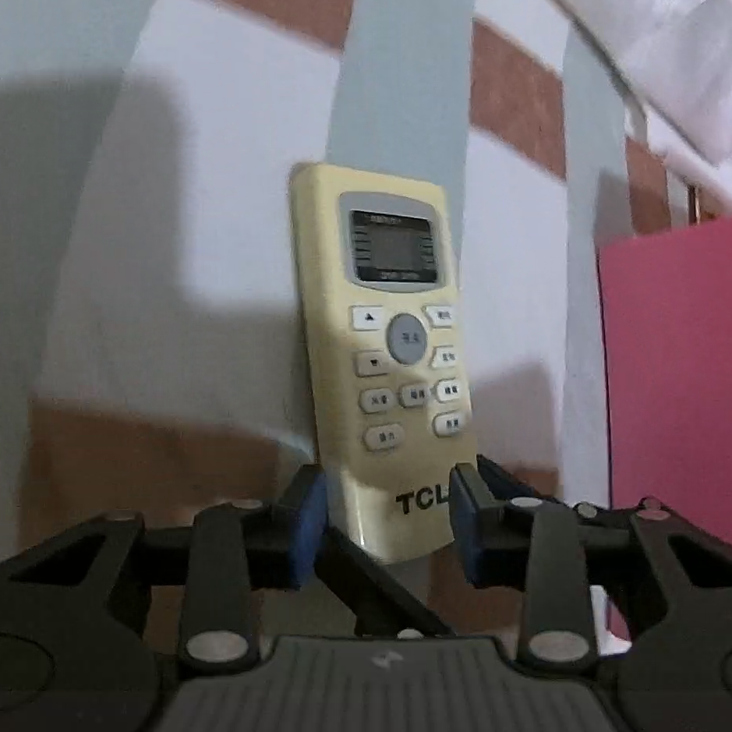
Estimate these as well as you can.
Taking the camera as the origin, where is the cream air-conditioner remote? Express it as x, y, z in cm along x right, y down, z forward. (0.0, 0.1, 16.4)
